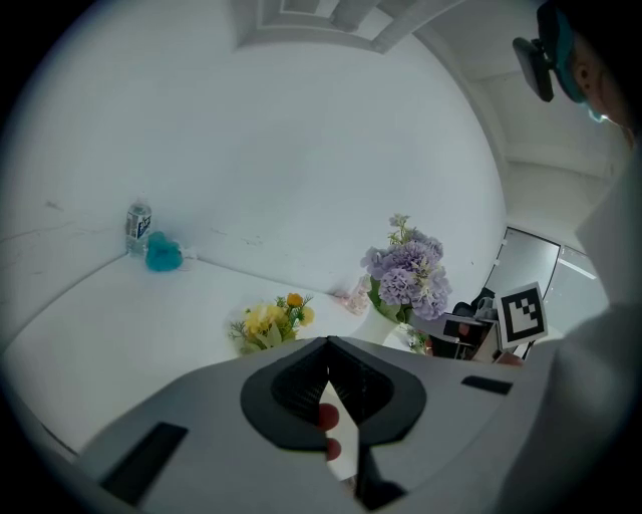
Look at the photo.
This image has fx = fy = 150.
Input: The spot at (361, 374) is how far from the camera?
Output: Approx. 7 cm
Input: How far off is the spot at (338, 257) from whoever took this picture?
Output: Approx. 67 cm
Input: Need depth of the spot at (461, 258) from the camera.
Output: Approx. 109 cm
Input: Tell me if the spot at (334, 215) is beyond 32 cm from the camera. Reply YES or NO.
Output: YES
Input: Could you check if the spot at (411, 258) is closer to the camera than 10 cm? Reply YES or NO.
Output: NO
